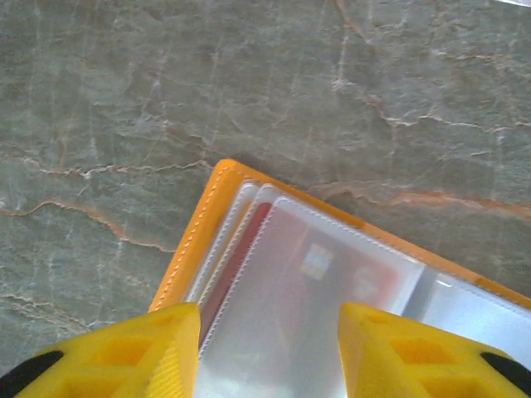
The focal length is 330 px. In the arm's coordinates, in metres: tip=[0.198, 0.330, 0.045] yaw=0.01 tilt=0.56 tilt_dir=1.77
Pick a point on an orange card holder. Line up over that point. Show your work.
Orange card holder: pixel (194, 240)
Where the gripper would land: (277, 299)
Offset right in the picture ≈ -0.031 m
Offset up in the picture ≈ 0.021 m
Picture right, in the arm's axes = (cos(yaw), sin(yaw)) = (cos(0.01), sin(0.01)) = (1.000, 0.010)
Picture up, in the arm's axes = (-sin(yaw), cos(yaw)) = (-0.010, 1.000)
Move = offset right * picture right + offset up * picture up = -0.031 * (1.000, 0.010) + 0.021 * (-0.010, 1.000) = (-0.031, 0.021) m
Goal = tip + move = (0.198, 0.330) + (-0.031, 0.021) = (0.167, 0.351) m
Length of the move = sqrt((-0.031)^2 + 0.021^2) = 0.037 m
Lined up already (within 0.02 m)? 0.037 >= 0.02, so no
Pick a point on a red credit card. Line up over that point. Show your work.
Red credit card: pixel (348, 274)
Where the gripper would land: (277, 299)
Offset right in the picture ≈ 0.026 m
Offset up in the picture ≈ 0.010 m
Picture right, in the arm's axes = (cos(yaw), sin(yaw)) = (cos(0.01), sin(0.01)) = (1.000, 0.010)
Picture up, in the arm's axes = (-sin(yaw), cos(yaw)) = (-0.010, 1.000)
Move = offset right * picture right + offset up * picture up = 0.026 * (1.000, 0.010) + 0.010 * (-0.010, 1.000) = (0.026, 0.010) m
Goal = tip + move = (0.198, 0.330) + (0.026, 0.010) = (0.224, 0.340) m
Length of the move = sqrt(0.026^2 + 0.010^2) = 0.028 m
Lined up already (within 0.02 m)? 0.028 >= 0.02, so no
